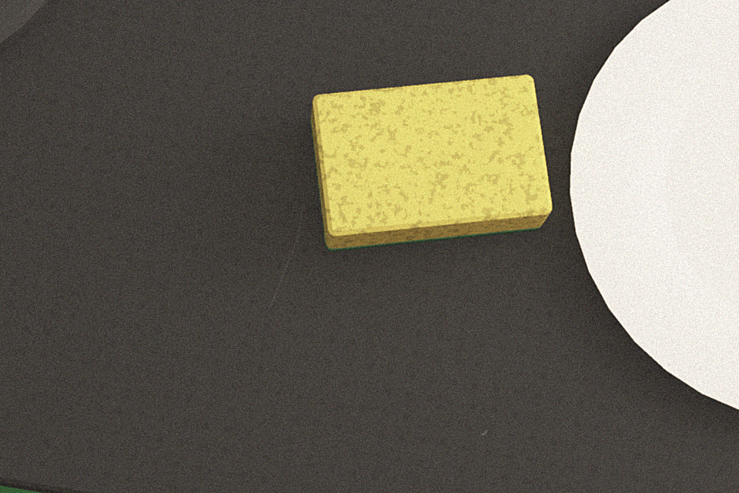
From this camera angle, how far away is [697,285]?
35.59 inches

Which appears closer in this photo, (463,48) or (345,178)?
(345,178)

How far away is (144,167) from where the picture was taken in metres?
0.905

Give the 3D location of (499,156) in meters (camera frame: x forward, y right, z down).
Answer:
(0.879, 0.064, -0.044)

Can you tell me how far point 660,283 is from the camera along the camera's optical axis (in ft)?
2.945

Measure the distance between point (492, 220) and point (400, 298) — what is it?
0.063 metres

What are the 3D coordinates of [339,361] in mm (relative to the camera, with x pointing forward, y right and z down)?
(888, -15, 57)

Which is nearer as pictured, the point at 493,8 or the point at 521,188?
the point at 521,188

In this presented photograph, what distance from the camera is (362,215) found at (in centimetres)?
86.8

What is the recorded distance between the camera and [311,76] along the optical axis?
3.023 ft

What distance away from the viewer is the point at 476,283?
90.2 centimetres

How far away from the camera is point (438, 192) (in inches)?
34.37

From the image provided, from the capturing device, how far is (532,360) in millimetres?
895

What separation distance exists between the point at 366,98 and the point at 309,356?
131mm

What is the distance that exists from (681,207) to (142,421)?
0.293 metres

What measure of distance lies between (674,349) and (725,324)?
3.1cm
